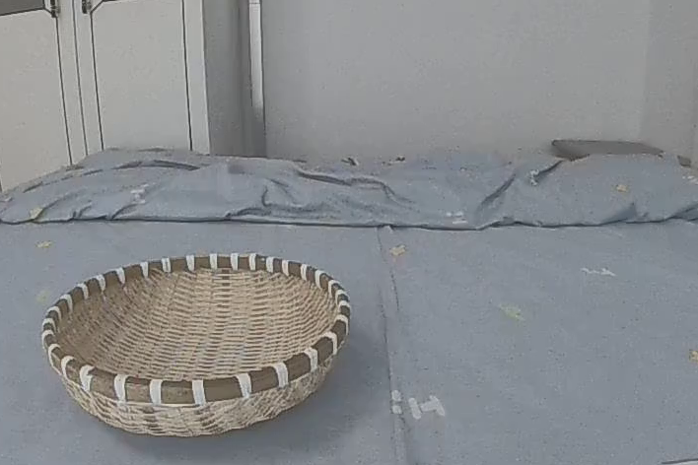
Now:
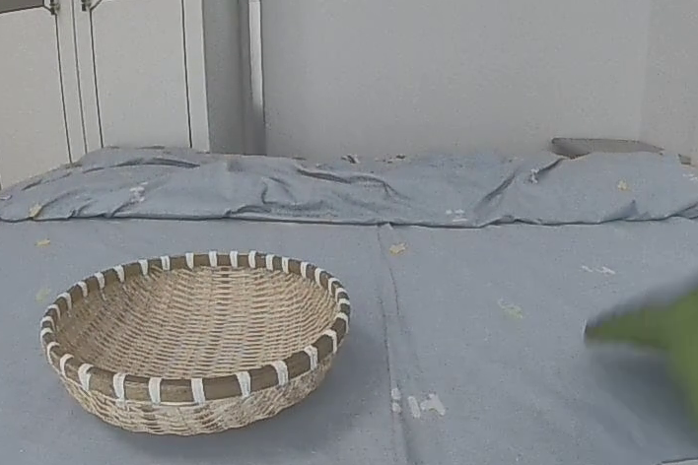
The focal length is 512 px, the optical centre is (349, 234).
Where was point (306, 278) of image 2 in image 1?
[306, 280]
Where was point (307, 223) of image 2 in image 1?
[307, 225]
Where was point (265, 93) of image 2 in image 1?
[266, 95]
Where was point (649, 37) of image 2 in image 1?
[648, 40]
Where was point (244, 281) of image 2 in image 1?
[245, 283]
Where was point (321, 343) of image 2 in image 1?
[321, 345]
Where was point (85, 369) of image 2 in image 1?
[86, 371]
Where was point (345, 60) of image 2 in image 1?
[345, 63]
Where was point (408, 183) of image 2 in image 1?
[408, 186]
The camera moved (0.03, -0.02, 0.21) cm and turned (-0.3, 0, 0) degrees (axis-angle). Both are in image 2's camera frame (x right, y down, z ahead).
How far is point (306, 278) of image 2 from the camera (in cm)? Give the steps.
In image 1: (306, 280)
Lens distortion: small
Without the rotation = (306, 280) rotated by (0.3, 0, 0) degrees = (306, 277)
Parallax in y = 277 - 278 = -1 px, too small to triangulate
Depth by eye ~ 52.8 cm
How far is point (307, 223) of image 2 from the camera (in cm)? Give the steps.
In image 1: (307, 225)
Lens distortion: small
Without the rotation = (307, 225) rotated by (0.3, 0, 0) degrees = (307, 222)
Parallax in y = 222 - 223 = -1 px, too small to triangulate
Depth by eye ~ 91.7 cm
